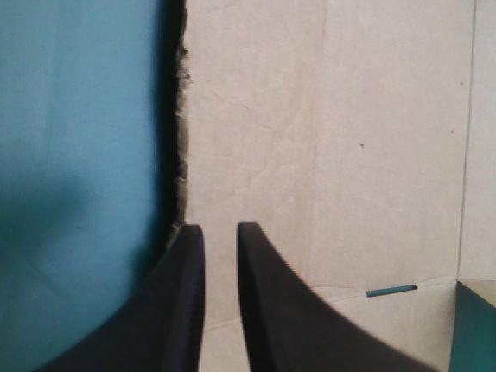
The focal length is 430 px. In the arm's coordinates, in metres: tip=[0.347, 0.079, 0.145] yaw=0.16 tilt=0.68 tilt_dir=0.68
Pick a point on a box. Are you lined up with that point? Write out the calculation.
Box: at (333, 131)
Where the gripper would land if it went straight down: (122, 216)
Gap right in the picture: about 0.134 m
Gap up in the picture: about 0.030 m
Picture right, in the arm's axes = (cos(yaw), sin(yaw)) = (cos(0.16), sin(0.16)) = (0.987, 0.159)
Picture up, in the arm's axes = (-sin(yaw), cos(yaw)) = (-0.159, 0.987)
Move = gap right * picture right + gap up * picture up = 0.134 * (0.987, 0.159) + 0.030 * (-0.159, 0.987) = (0.127, 0.051) m
Target = tip + move = (0.347, 0.079) + (0.127, 0.051) = (0.474, 0.130) m
Distance to move = sqrt(0.127^2 + 0.051^2) = 0.137 m
Lined up (within 0.02 m)? 0.137 >= 0.02, so no
